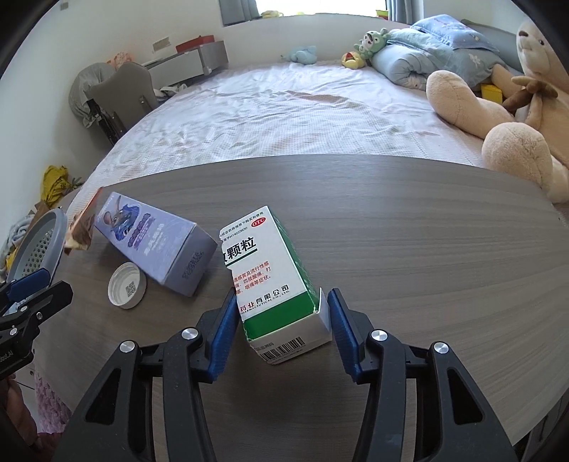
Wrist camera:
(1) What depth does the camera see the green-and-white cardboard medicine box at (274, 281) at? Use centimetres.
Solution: Roughly 10.6 centimetres.
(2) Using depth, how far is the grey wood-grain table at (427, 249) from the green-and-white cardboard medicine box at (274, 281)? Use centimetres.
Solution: I get 11.8 centimetres.
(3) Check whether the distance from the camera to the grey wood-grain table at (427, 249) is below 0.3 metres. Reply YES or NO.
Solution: YES
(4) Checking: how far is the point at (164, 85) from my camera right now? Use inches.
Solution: The depth is 39.4 inches.
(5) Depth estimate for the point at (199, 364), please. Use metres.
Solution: It's 0.063 metres away.
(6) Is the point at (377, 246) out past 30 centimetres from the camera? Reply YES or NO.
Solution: NO
